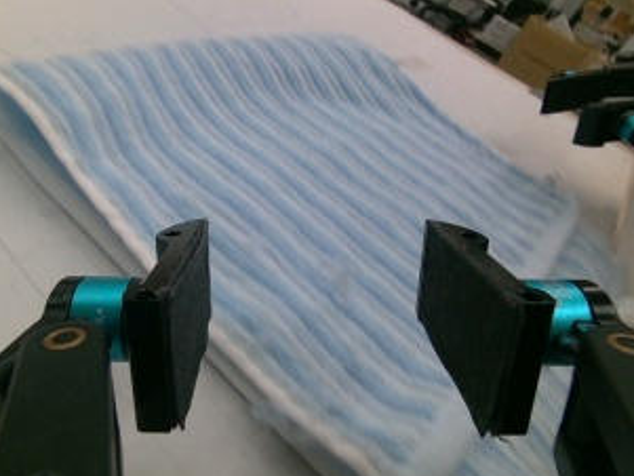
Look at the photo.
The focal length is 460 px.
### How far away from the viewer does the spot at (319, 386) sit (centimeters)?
Close to 15.4 centimeters.

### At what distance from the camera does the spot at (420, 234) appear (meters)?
About 0.240 meters from the camera.

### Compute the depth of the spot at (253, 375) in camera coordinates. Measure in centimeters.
Looks like 14.6 centimeters.

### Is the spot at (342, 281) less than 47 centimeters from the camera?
yes

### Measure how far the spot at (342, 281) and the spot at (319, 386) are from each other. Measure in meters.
It's about 0.051 meters.

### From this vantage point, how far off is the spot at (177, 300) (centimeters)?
Roughly 7.1 centimeters from the viewpoint.

